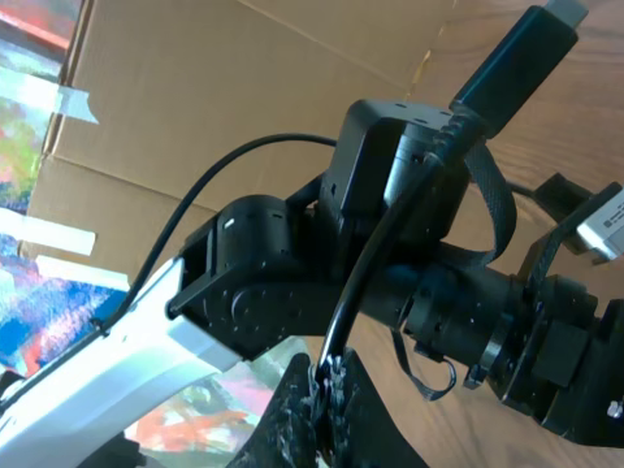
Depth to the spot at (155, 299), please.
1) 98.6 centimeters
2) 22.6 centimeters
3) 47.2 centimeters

2

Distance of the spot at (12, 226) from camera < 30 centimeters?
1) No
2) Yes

1

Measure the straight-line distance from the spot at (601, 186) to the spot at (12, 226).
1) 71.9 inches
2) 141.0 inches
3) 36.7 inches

3

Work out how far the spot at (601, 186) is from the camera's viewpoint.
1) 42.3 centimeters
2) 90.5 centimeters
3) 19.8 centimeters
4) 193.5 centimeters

1

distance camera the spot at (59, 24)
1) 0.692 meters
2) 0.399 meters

1

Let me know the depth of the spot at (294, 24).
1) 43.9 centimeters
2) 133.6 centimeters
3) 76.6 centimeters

3

